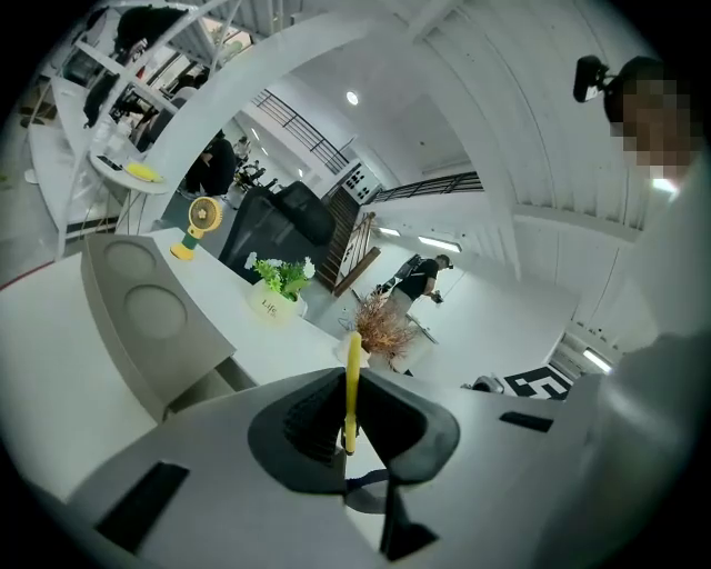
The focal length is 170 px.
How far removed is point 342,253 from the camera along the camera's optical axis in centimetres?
425.9

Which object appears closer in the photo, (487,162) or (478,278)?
(487,162)

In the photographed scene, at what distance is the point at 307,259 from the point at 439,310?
3.064 meters

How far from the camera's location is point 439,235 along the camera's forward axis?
343.3cm

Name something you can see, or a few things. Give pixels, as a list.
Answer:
- thin yellow strip (352, 372)

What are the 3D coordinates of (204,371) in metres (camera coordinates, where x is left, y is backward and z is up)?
(0.153, -0.129, -0.091)

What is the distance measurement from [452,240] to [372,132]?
17.385ft

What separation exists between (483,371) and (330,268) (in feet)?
11.220

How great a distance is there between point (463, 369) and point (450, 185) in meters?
3.429

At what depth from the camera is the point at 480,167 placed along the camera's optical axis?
1243 millimetres

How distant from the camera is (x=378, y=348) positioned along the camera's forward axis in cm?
47.6

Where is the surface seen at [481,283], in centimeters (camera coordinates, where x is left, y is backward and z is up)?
(-229.2, -254.1, 0.8)

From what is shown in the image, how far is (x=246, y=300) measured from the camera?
1.272ft

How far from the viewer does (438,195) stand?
2.789 metres

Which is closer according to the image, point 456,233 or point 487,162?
point 487,162

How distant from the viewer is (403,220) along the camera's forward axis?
13.680 ft

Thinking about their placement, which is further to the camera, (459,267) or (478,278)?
(459,267)

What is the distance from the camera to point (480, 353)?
2.008m
